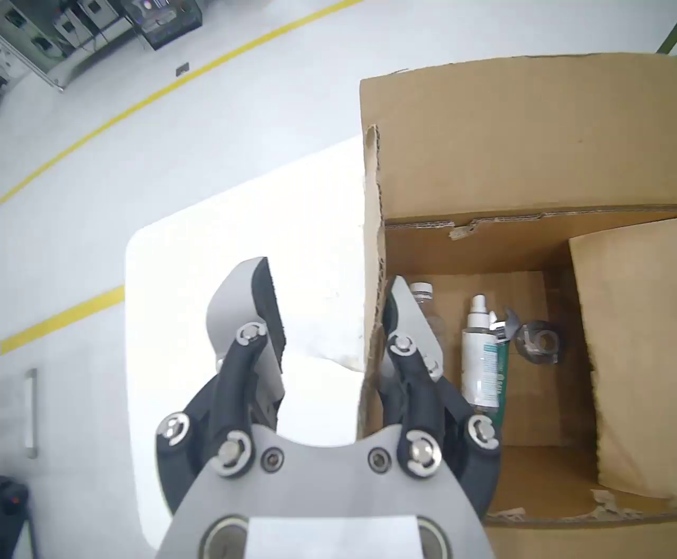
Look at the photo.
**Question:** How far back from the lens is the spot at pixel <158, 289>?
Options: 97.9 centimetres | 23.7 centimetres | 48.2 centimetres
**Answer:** 48.2 centimetres

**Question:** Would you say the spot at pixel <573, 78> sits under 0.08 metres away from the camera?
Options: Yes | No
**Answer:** No

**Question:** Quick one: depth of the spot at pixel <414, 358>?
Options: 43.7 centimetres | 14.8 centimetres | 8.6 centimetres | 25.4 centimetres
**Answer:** 8.6 centimetres

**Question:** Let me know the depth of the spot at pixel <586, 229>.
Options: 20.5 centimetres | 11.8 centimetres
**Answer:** 20.5 centimetres

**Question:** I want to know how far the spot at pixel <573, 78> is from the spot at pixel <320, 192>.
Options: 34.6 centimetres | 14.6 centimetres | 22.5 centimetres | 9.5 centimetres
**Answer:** 34.6 centimetres

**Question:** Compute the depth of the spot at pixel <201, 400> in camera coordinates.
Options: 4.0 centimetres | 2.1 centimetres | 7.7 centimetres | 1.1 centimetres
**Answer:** 7.7 centimetres

